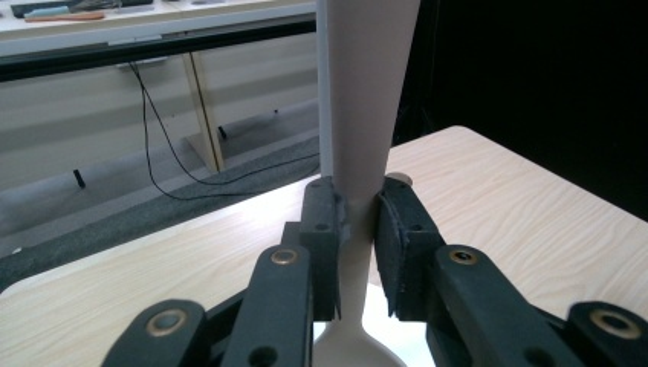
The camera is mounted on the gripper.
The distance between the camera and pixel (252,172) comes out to 64 in.
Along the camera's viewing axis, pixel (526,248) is 17 in out.
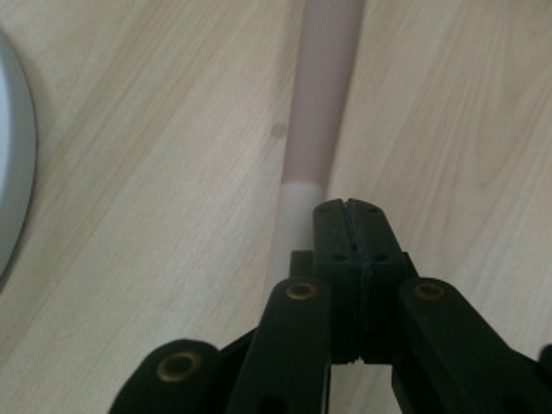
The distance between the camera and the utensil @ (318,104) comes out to 6 in.
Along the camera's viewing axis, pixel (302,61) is 6 in out.
